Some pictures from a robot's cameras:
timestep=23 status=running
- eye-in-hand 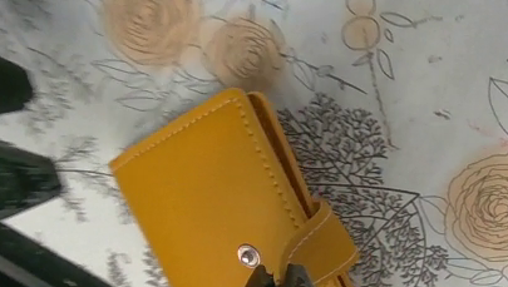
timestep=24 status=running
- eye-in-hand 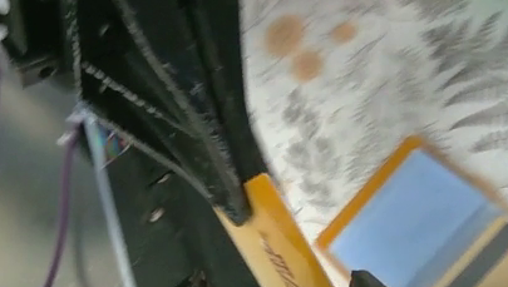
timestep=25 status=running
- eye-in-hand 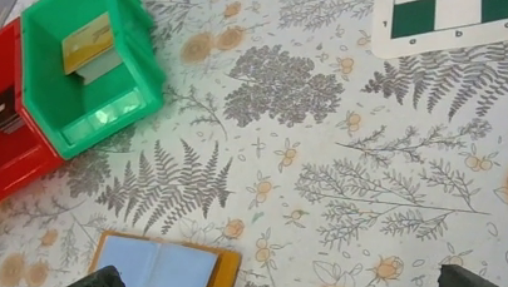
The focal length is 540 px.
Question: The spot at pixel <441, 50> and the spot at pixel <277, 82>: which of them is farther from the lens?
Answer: the spot at pixel <277, 82>

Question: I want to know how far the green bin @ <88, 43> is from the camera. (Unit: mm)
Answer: 629 millimetres

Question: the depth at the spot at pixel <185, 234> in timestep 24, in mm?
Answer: 444 millimetres

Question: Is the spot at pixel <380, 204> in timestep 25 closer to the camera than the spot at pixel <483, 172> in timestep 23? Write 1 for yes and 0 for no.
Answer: 0

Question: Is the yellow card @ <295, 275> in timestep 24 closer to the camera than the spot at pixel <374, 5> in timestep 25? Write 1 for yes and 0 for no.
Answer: 1

